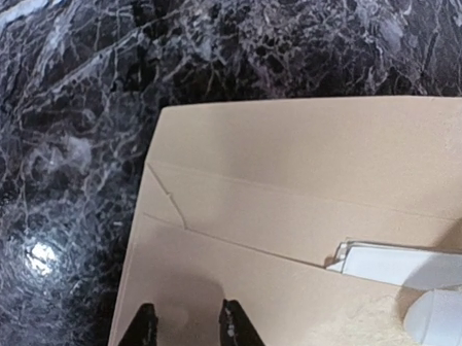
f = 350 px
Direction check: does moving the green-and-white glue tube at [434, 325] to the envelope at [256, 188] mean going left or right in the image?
Left

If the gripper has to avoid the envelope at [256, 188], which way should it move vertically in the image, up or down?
Down

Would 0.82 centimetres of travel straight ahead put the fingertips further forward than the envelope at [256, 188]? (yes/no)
No

